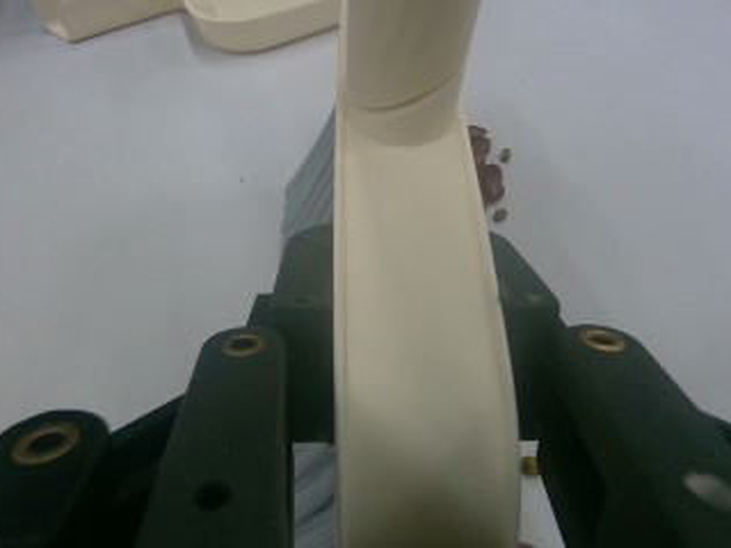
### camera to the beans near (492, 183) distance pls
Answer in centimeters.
18.8 centimeters from the camera.

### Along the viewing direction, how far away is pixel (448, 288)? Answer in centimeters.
Its depth is about 7.9 centimeters.

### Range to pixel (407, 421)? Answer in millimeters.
Around 69 millimeters.

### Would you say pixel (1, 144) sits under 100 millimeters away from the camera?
Nope.

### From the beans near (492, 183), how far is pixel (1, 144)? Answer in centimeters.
I'd say 23.3 centimeters.

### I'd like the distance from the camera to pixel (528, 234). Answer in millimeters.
Somewhere near 177 millimeters.

